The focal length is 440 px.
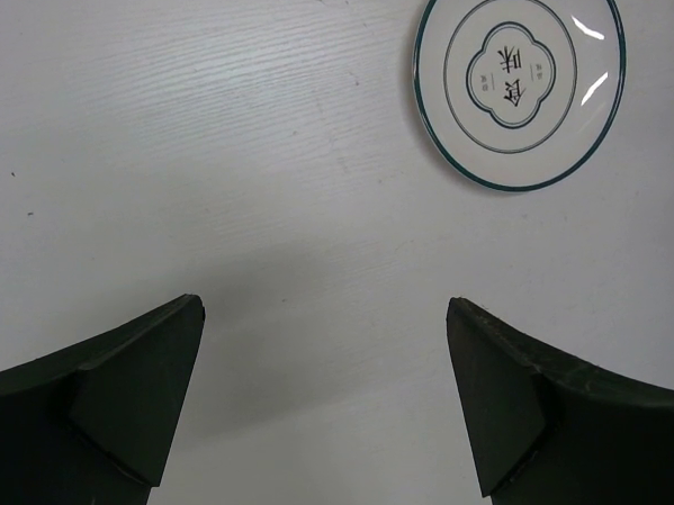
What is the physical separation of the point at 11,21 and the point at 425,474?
0.458 m

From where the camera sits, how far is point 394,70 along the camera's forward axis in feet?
1.065

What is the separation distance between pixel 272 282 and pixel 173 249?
0.075 metres

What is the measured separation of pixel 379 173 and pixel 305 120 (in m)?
0.068

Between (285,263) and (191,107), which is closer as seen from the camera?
(191,107)

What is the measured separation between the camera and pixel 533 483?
85mm

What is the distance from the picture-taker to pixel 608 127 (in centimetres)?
36.6

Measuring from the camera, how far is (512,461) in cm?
9.2

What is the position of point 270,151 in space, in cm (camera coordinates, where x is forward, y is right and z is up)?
(31.5, -4.7, 7.2)

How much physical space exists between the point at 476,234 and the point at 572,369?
29.2 cm

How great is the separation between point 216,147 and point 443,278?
204 mm

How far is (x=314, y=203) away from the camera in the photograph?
1.078 feet

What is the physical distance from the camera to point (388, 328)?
0.361m

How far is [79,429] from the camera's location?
8.3 cm

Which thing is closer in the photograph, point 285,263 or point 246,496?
point 285,263

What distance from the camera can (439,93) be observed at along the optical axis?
0.333 metres

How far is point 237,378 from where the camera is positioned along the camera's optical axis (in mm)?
339

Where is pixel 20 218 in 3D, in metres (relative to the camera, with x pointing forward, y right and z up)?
(0.286, -0.206, 0.022)

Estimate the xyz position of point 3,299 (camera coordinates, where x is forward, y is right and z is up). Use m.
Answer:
(0.293, -0.223, -0.032)

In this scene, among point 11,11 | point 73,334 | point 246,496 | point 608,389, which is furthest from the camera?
point 246,496

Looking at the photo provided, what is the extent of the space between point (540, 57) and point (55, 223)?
376 mm

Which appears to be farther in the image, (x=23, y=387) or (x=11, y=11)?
(x=11, y=11)

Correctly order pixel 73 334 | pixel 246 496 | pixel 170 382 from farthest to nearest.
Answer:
pixel 246 496, pixel 73 334, pixel 170 382
